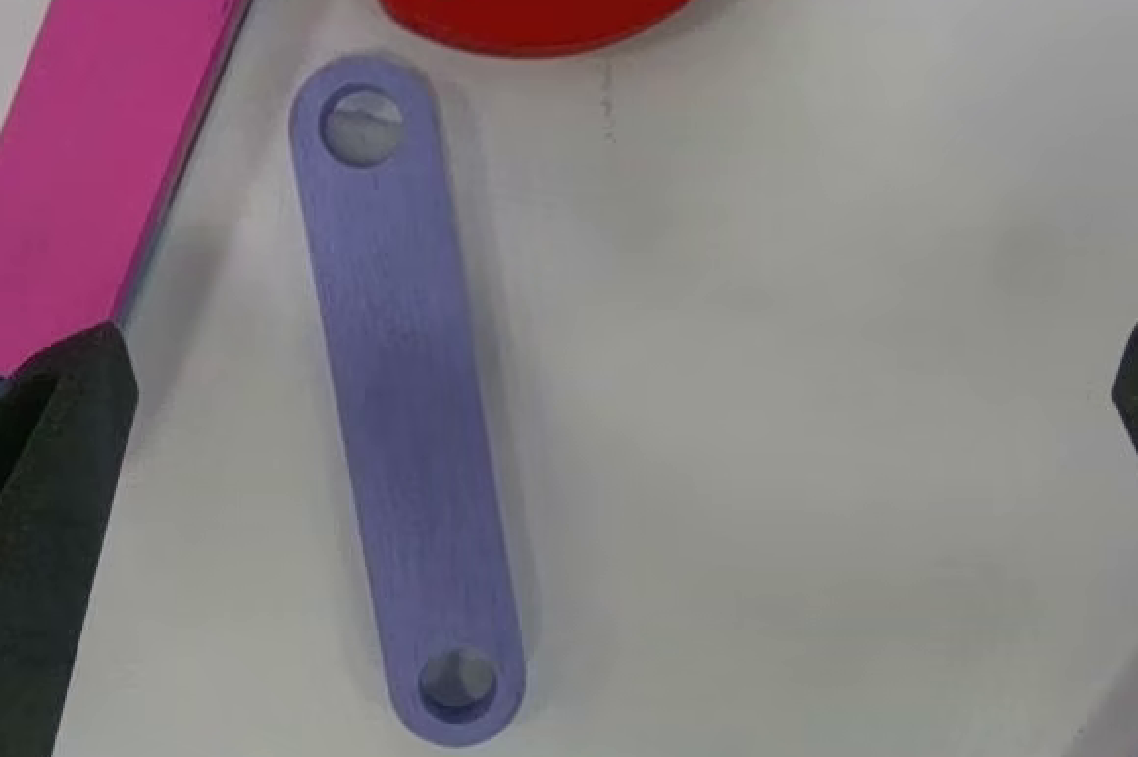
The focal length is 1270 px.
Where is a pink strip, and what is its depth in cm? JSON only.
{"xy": [134, 53], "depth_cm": 14.8}
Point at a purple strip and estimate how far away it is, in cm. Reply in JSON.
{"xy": [409, 399], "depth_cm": 16.0}
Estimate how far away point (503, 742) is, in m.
0.170
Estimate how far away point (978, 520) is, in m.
0.172
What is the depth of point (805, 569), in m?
0.171
